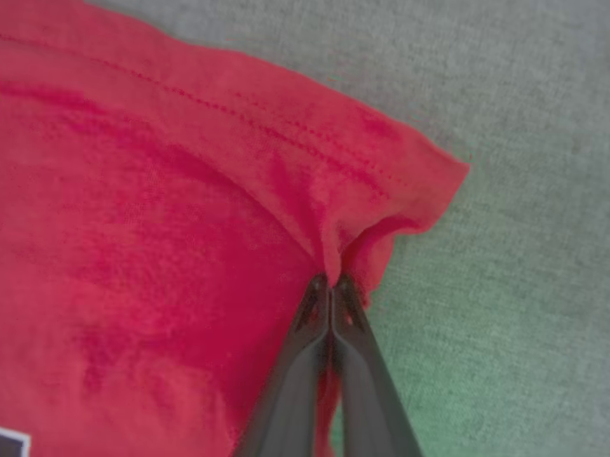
### Estimate the true distance between the spot at column 502, row 334 and the spot at column 436, row 364. Answer in centimeters.
Approx. 1.9 centimeters

### Estimate how far from the lens the spot at column 502, row 334 is. Answer in centimeters.
Approx. 7.6 centimeters

### depth of the spot at column 583, row 17
Answer in centimeters.
Approx. 7.4 centimeters

### How far are the spot at column 583, row 17 and the spot at column 401, row 40 from each other (centimeters)?
Approx. 4.6 centimeters

### Tell me how far into the scene the spot at column 420, row 372 sits, measured from the camera. Answer in centimeters.
Approx. 8.0 centimeters

### What is the direct line distance between the spot at column 598, row 187 and the spot at column 420, row 372 (centimeters)?
Approx. 6.7 centimeters

